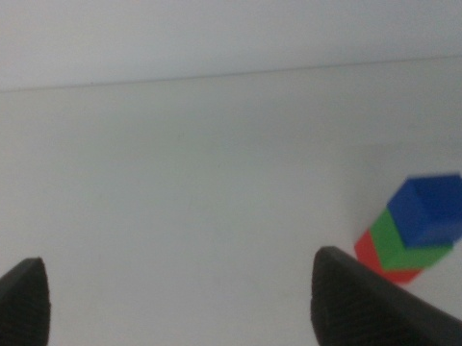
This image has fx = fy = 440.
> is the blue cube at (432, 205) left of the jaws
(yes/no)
No
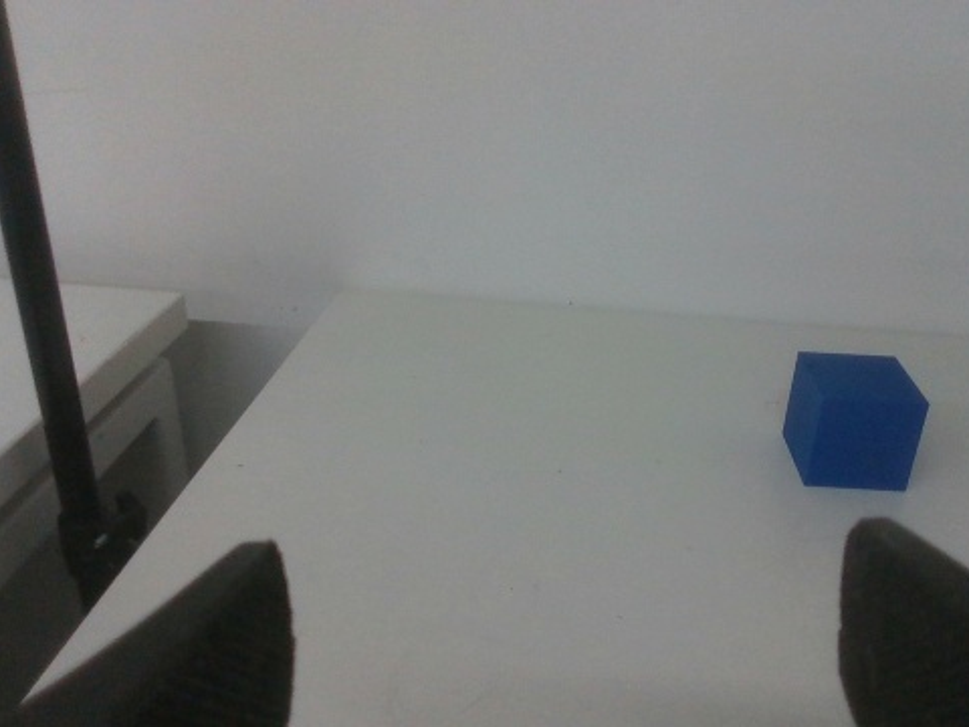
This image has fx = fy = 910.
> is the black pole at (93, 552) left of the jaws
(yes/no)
Yes
